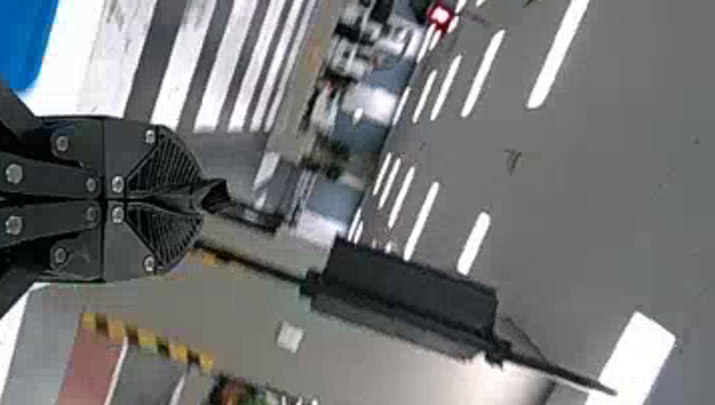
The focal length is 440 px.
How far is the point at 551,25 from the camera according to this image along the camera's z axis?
460.1cm

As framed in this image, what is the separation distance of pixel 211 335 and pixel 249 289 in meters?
0.339

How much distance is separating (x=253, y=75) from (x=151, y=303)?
7.937 ft

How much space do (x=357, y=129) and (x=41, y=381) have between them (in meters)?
8.070

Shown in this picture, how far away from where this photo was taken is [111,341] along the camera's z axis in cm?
284.2

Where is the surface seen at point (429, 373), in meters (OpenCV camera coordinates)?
(0.397, 0.951, 2.427)

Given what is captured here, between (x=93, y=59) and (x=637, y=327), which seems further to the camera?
(x=637, y=327)

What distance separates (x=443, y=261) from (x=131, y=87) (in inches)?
152.36

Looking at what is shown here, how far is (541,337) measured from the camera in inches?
112.27

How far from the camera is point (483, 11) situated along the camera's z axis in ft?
23.602

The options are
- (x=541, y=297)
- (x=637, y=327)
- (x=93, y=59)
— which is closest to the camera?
(x=93, y=59)

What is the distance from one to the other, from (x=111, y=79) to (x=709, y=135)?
2802 mm

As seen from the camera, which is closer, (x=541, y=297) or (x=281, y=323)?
(x=281, y=323)

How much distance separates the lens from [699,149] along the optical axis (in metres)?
2.197

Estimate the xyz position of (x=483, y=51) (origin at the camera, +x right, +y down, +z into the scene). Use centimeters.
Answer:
(187.4, -226.1, 650.5)

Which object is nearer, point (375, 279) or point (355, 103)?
point (375, 279)

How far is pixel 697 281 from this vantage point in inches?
76.66

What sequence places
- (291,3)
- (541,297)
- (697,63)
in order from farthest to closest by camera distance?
(291,3) > (541,297) > (697,63)

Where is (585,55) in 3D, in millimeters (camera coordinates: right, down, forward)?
(1900, -1231, 3661)

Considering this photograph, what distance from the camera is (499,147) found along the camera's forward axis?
186.27 inches

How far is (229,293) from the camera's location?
91.08 inches

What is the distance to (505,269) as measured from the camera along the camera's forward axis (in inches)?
143.64

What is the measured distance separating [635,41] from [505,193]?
163.2 centimetres
